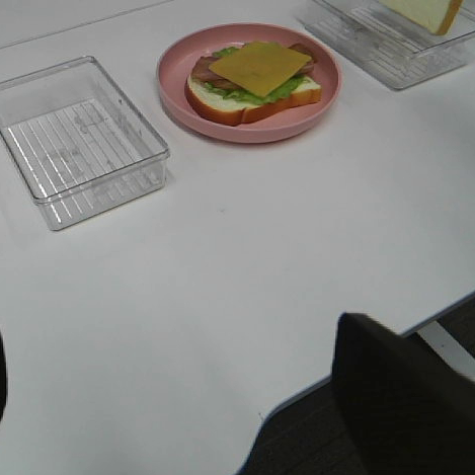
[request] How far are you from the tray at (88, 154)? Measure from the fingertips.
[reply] 43.4cm.
